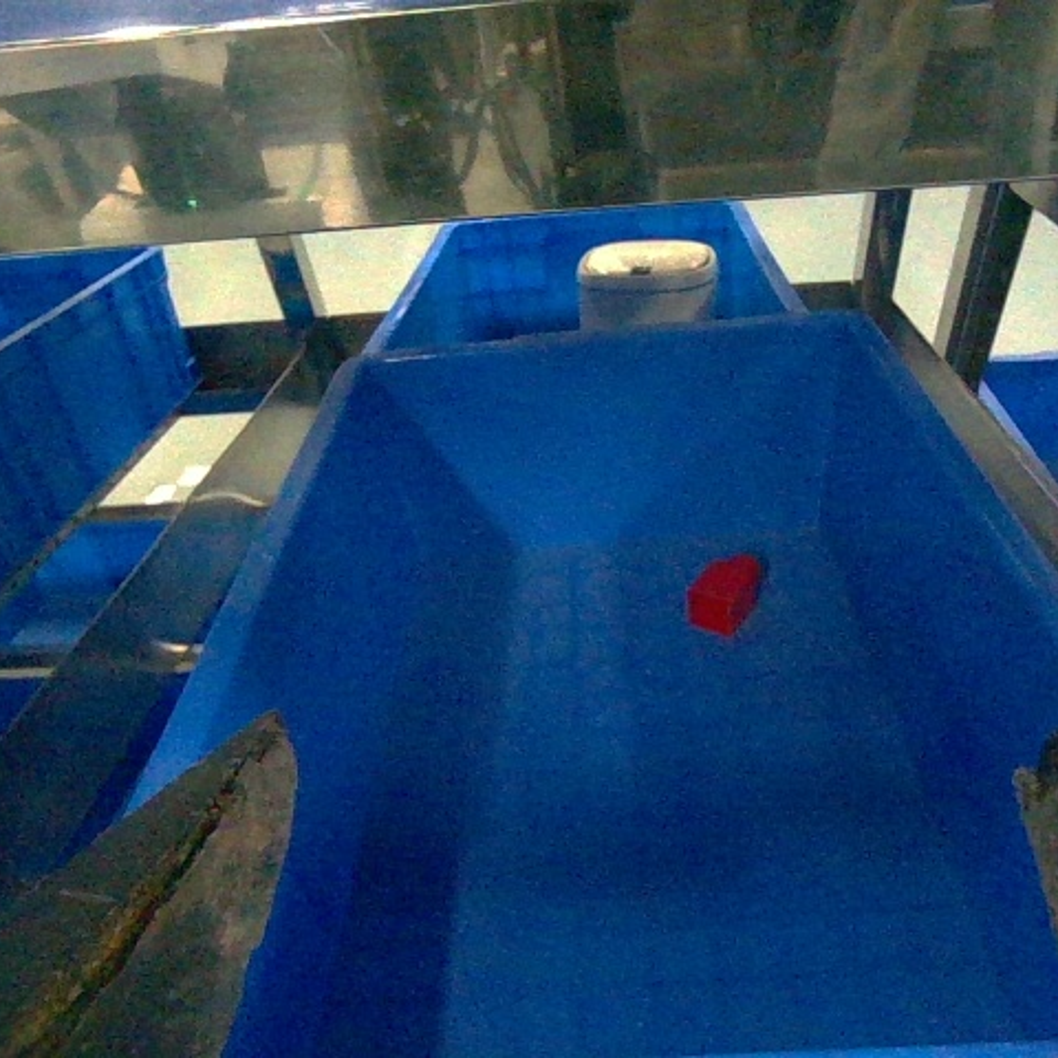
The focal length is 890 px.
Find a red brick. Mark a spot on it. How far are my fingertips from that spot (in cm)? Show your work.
Where the fingertips would meet: pixel (660, 746), depth: about 10.1 cm
Red brick: pixel (724, 591), depth: about 58.5 cm
Forward = object depth - fingertip depth = 58.5 - 10.1 = 48.4 cm
Right of the fingertips: about 8.5 cm
Down from the fingertips: about 0.7 cm
Straight-line distance = sqrt(forward^2 + right^2 + down^2) = sqrt(48.4^2 + 8.5^2 + 0.7^2) = 49.1 cm
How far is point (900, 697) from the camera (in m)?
0.513
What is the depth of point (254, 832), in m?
0.086
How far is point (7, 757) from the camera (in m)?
0.494
